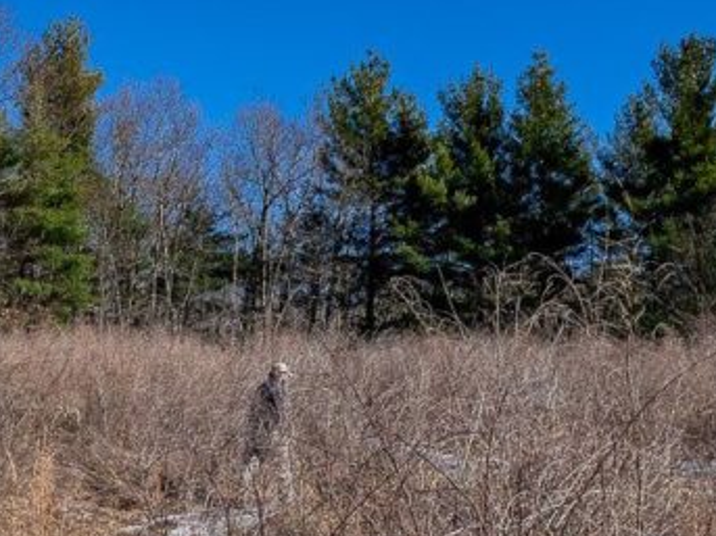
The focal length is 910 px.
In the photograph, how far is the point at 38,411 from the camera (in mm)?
10144

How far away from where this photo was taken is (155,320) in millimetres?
28325

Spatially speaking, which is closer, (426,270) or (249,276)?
(426,270)

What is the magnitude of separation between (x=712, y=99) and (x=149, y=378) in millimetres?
17519

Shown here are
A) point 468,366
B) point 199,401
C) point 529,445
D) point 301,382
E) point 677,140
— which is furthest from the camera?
point 677,140

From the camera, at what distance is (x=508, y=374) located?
3.53m

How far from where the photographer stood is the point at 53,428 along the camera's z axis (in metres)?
10.1

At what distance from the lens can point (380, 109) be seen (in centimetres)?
2924

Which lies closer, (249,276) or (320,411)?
(320,411)

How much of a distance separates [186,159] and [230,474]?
30170mm

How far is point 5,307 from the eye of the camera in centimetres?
2362

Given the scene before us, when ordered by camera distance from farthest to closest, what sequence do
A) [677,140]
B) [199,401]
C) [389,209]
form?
[389,209] → [677,140] → [199,401]

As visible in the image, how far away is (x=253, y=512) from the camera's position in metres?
4.14

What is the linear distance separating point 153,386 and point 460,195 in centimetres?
1543

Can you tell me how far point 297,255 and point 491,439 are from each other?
97.1 feet

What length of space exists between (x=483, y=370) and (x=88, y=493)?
19.5ft

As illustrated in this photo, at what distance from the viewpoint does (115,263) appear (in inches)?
1236

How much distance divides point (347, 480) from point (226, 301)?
30.3 m

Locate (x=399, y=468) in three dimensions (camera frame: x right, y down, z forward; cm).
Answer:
(15, 75, 341)

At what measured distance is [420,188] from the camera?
26.3 metres

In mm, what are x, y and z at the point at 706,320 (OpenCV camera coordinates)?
(4831, 779, 13612)

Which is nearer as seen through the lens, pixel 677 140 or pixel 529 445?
pixel 529 445

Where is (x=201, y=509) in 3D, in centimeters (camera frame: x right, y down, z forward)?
(-78, 120, 437)
